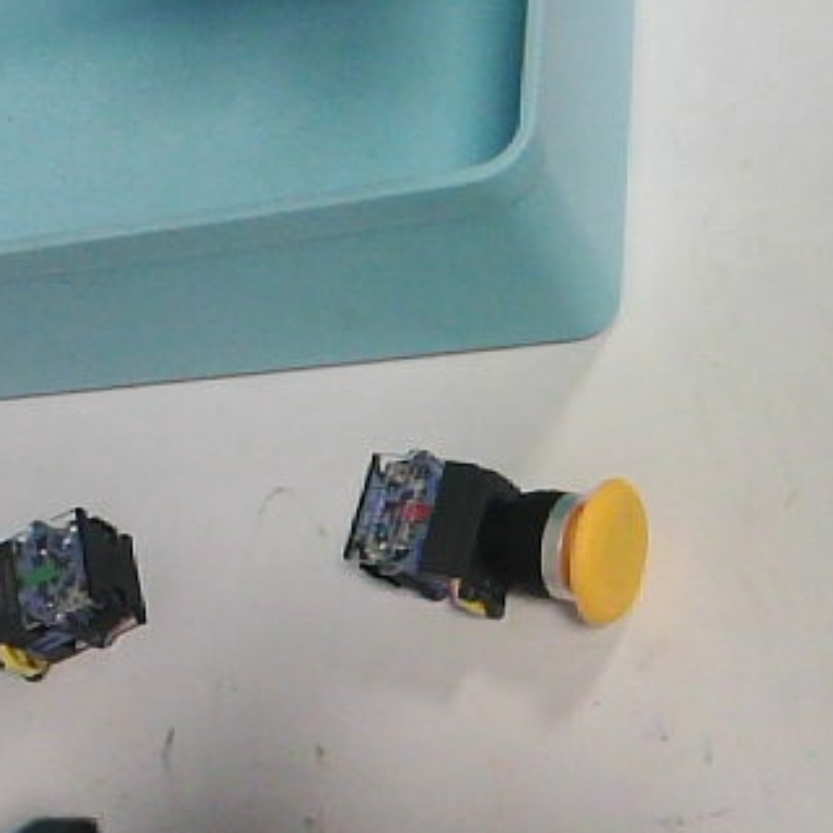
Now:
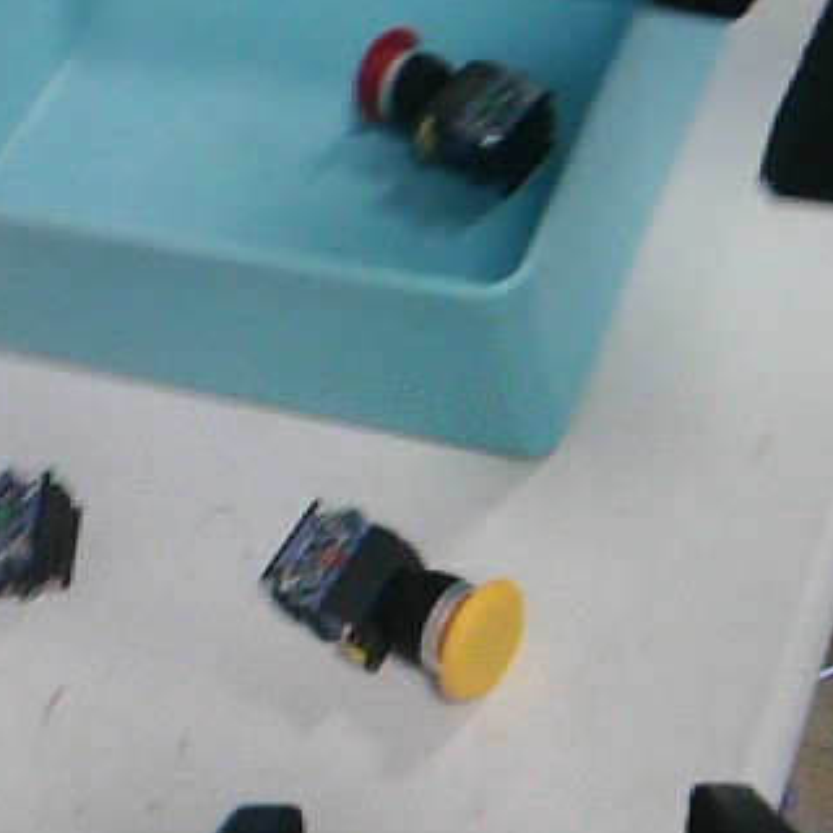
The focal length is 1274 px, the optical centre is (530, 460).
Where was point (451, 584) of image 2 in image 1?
[555, 501]
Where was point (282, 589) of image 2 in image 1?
[370, 560]
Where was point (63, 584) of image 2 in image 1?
[138, 621]
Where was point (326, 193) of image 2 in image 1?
[275, 115]
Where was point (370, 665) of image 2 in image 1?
[493, 613]
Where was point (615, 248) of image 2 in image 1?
[614, 67]
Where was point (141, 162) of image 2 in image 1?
[69, 147]
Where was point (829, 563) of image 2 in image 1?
out of view
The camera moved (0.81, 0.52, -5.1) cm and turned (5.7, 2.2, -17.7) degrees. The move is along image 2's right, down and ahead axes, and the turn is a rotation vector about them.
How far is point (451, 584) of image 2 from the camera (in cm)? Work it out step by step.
Same point in image 1: (555, 501)
Lens distortion: small
Corrected for the turn = (555, 501) rotated by (-5.7, -2.2, 17.7) degrees = (473, 625)
Disparity in y = 625 − 584 = 41 px
Pixels from centre = 625 − 460 = 165 px
Depth = (focal length × move down − pixels from centre × move ahead) / disparity = (1274 × 0.52 − 165 × (-5.1)) / 41 = (662.48 − (-841.5)) / 41 = 1503.98 / 41 = 36.7 cm
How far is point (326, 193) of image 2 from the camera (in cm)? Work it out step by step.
Same point in image 1: (275, 115)
Lens distortion: small
Corrected for the turn = (275, 115) rotated by (-5.7, -2.2, 17.7) degrees = (327, 177)
Disparity in y = 177 − 193 = -16 px
Pixels from centre = 177 − 460 = -283 px
Depth = (focal length × move down − pixels from centre × move ahead) / disparity = (1274 × 0.52 − (-283) × (-5.1)) / (-16) = (662.48 − 1443.3) / (-16) = -780.82 / (-16) = 48.8 cm
